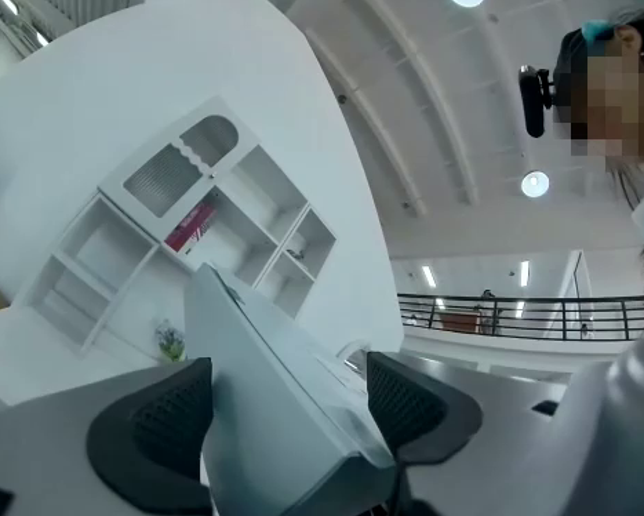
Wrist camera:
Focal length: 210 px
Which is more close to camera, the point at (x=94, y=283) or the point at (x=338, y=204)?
the point at (x=94, y=283)
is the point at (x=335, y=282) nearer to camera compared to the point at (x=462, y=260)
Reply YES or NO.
YES
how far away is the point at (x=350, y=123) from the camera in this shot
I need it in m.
roughly 4.45 m
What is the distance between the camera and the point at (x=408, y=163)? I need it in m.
roughly 5.17 m
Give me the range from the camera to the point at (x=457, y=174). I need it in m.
roughly 4.84 m
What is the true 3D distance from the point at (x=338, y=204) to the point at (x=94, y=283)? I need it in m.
roughly 1.63 m
